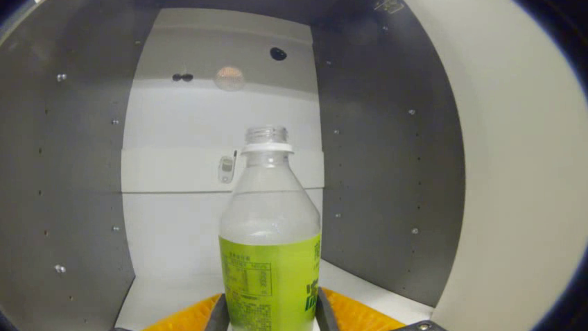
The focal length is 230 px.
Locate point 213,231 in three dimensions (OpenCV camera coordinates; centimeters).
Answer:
(-13.0, 12.3, 33.2)

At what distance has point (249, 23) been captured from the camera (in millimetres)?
393

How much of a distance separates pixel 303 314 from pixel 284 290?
2.7 cm

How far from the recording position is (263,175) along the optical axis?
0.114m

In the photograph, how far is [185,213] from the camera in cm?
31.2

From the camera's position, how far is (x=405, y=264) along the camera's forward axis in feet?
0.812

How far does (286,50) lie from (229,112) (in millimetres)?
224

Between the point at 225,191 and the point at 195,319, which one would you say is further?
the point at 225,191

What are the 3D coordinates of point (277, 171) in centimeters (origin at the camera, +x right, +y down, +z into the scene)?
(-0.9, 0.4, 11.7)

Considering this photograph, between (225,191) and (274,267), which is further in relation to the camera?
(225,191)

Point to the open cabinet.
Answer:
[44,187]

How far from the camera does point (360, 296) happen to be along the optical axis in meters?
0.262

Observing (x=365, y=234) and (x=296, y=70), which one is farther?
(x=296, y=70)

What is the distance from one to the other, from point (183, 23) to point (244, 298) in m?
0.509

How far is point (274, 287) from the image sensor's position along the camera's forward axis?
0.093 m

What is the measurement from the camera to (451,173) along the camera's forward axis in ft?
0.663

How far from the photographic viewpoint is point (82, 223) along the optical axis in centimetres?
12.6

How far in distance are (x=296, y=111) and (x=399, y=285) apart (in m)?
0.388
